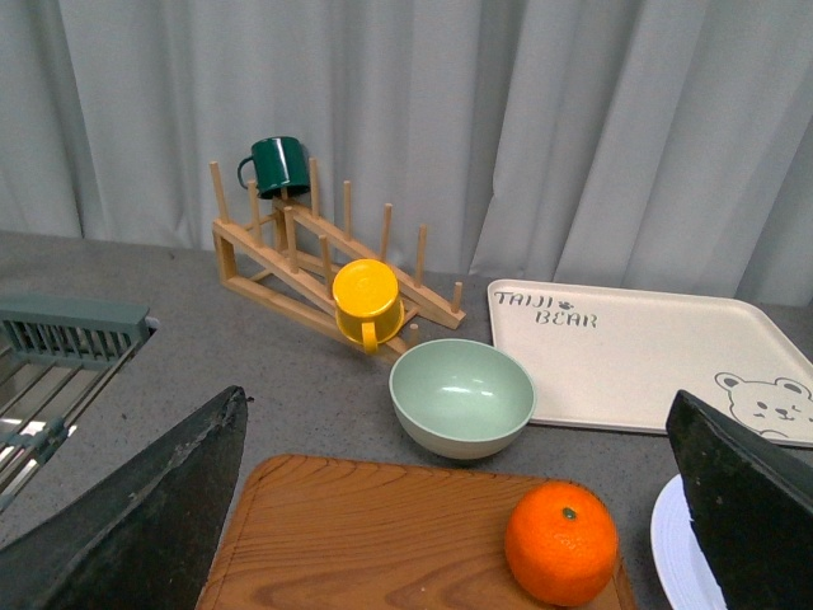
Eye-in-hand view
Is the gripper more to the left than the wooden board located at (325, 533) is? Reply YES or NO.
NO.
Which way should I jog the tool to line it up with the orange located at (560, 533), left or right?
Right.
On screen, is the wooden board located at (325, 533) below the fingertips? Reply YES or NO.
YES.
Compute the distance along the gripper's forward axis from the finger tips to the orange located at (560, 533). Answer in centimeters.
13.5 centimeters.
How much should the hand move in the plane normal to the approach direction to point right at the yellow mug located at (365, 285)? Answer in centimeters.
Left: 5.1 centimeters; down: 16.6 centimeters.
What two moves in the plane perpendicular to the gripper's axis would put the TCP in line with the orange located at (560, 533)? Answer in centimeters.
Right: 9.2 centimeters; down: 22.3 centimeters.
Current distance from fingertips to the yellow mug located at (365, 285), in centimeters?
41.9 centimeters.
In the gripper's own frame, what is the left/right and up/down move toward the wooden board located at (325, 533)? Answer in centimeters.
Left: 7.2 centimeters; down: 27.5 centimeters.
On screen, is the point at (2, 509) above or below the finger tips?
Below.
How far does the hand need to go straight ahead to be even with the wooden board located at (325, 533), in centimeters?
17.4 centimeters.
